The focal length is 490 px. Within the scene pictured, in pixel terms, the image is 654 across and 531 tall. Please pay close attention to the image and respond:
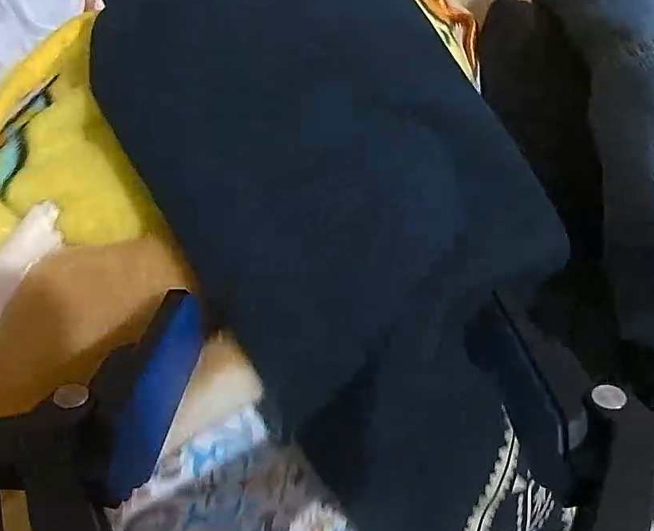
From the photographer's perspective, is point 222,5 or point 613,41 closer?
point 222,5

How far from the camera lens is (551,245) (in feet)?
0.543

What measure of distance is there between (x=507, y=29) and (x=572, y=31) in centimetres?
6.4

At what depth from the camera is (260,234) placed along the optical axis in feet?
0.404

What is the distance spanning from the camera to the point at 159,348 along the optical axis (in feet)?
0.300

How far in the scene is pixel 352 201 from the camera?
0.135 m

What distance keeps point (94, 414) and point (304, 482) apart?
0.275 feet

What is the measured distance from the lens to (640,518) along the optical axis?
0.167ft

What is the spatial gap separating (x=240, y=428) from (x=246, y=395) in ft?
0.039

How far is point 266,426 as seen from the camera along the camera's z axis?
0.128 m

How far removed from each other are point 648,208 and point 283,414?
0.469ft

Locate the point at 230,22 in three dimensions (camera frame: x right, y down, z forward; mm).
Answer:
(-30, -72, 132)

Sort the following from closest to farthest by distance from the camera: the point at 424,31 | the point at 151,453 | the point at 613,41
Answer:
the point at 151,453 < the point at 424,31 < the point at 613,41

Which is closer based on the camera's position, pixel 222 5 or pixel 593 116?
pixel 222 5

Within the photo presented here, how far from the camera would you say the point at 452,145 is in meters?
0.153

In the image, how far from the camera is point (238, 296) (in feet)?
0.388

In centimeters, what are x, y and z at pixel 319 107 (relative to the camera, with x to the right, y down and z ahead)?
(-0.2, -4.5, 13.6)

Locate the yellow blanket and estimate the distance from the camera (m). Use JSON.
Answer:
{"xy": [51, 155], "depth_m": 0.124}
